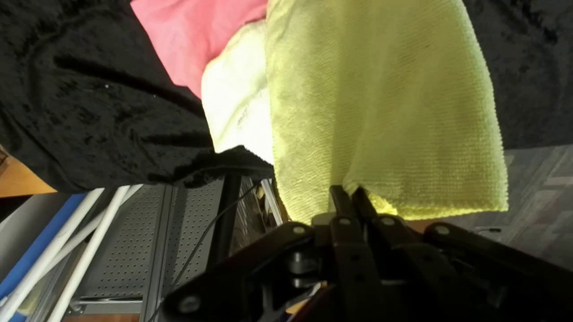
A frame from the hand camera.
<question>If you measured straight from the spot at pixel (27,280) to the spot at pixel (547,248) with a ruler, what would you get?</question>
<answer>Best guess: 126.6 inches.</answer>
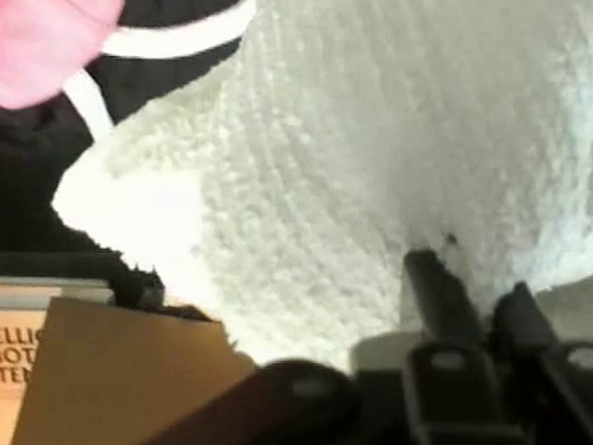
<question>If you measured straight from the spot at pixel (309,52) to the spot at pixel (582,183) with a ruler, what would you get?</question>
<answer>Best guess: 2.0 inches.</answer>
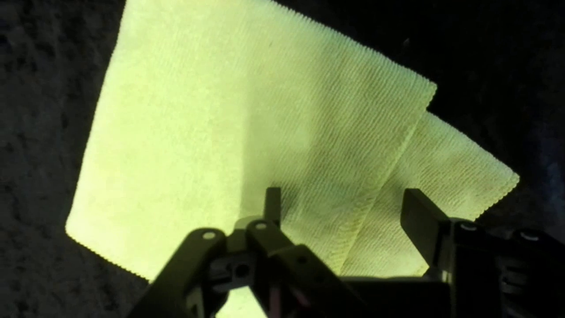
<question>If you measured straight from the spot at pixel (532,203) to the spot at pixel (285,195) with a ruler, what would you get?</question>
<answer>Best guess: 5.3 inches.</answer>
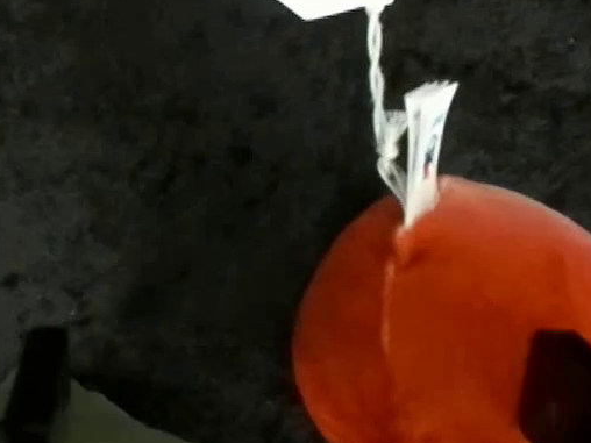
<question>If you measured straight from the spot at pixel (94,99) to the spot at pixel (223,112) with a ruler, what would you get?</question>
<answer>Best guess: 1.4 inches.</answer>
